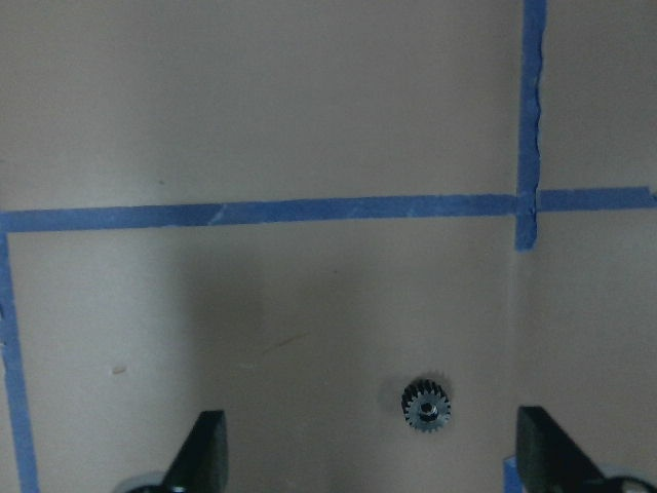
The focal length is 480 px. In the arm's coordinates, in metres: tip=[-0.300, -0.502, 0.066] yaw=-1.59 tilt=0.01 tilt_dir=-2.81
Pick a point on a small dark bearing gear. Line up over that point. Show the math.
Small dark bearing gear: at (426, 404)
Going straight down, the gripper lands at: (358, 353)
Gap right in the picture ≈ 0.031 m
Gap up in the picture ≈ -0.023 m
Picture right, in the arm's axes = (cos(yaw), sin(yaw)) = (cos(-1.59), sin(-1.59)) = (-0.019, -1.000)
Picture up, in the arm's axes = (-sin(yaw), cos(yaw)) = (1.000, -0.019)
Move = gap right · picture right + gap up · picture up = 0.031 · (-0.019, -1.000) + (-0.023) · (1.000, -0.019) = (-0.024, -0.031) m
New position = tip + move = (-0.300, -0.502) + (-0.024, -0.031) = (-0.324, -0.533) m
Distance to move = √((-0.024)² + (-0.031)²) = 0.039 m
Already lined up (within 0.02 m)? 0.039 ≥ 0.02, so no
